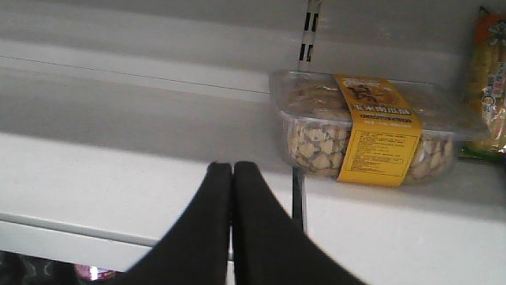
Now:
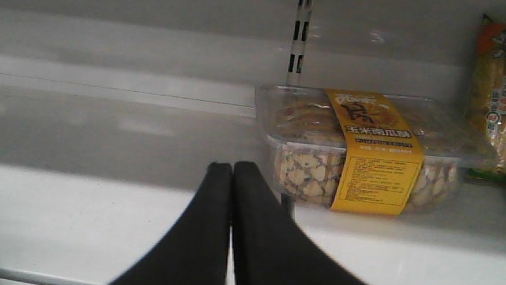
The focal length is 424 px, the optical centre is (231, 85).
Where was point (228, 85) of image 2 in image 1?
[243, 72]
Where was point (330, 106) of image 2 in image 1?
[337, 88]
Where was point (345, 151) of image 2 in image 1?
[351, 125]
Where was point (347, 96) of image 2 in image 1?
[353, 80]
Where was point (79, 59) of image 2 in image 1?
[106, 48]
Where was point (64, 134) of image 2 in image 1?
[95, 114]
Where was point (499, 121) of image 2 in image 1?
[494, 104]
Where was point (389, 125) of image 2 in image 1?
[391, 104]
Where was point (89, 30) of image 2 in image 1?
[116, 21]
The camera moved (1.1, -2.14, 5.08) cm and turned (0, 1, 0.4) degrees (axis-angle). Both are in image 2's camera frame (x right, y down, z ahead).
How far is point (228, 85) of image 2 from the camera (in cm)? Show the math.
Same point in image 1: (243, 72)
Lens distortion: small
With the camera's turn undone = (243, 72) rotated by (0, -1, -0.4) degrees = (236, 72)
Parallax in y = 72 - 85 = -13 px
Pixels from centre = 72 - 85 = -13 px
Depth = (focal length * move down - pixels from centre * move ahead) / parallax = (424 * (-2.14) - (-13) * 5.08) / (-13) = (-907.36 - (-66.04)) / (-13) = -841.32 / (-13) = 64.7 cm
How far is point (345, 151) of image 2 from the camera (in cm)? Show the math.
Same point in image 1: (351, 125)
Lens distortion: small
With the camera's turn undone = (351, 125) rotated by (0, -1, -0.4) degrees = (343, 124)
Parallax in y = 124 - 151 = -27 px
Pixels from centre = 124 - 85 = 39 px
Depth = (focal length * move down - pixels from centre * move ahead) / parallax = (424 * (-2.14) - 39 * 5.08) / (-27) = (-907.36 - 198.12) / (-27) = -1105.48 / (-27) = 40.9 cm
